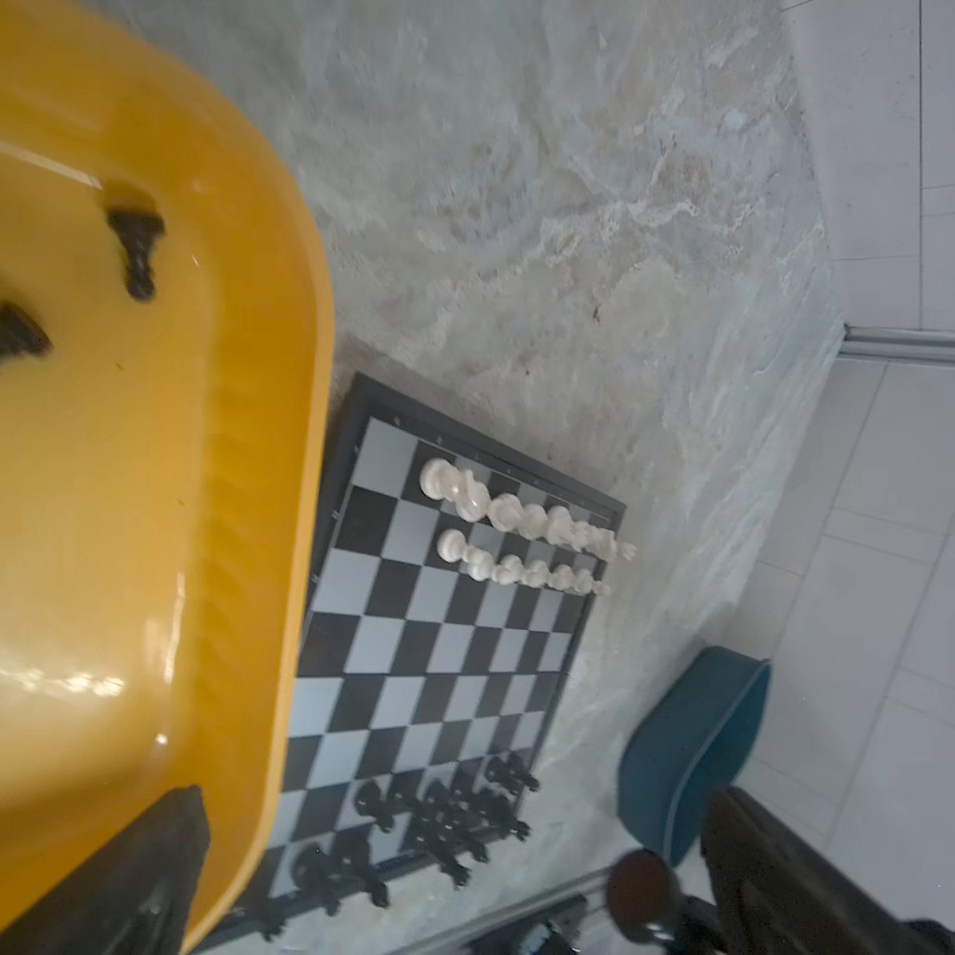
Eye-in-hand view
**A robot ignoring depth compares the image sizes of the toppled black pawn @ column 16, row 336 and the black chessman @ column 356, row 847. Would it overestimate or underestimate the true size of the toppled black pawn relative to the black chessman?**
Overestimate.

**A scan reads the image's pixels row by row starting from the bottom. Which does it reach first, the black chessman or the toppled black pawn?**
The black chessman.

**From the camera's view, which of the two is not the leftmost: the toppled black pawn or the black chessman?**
The black chessman.

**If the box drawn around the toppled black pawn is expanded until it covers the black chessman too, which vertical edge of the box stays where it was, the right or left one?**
Left.

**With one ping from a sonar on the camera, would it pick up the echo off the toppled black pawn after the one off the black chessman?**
No.

